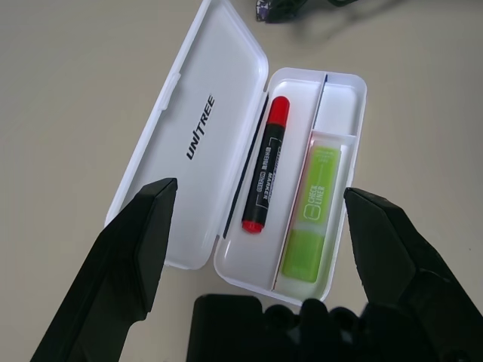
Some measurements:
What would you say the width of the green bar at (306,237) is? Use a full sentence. The physical width of the green bar at (306,237) comes out to 2.4 cm.
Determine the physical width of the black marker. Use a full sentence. Side to side, the width of the black marker is about 1.7 cm.
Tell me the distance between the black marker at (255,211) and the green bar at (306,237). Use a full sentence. The vector from the black marker at (255,211) to the green bar at (306,237) has a length of 4.3 cm.
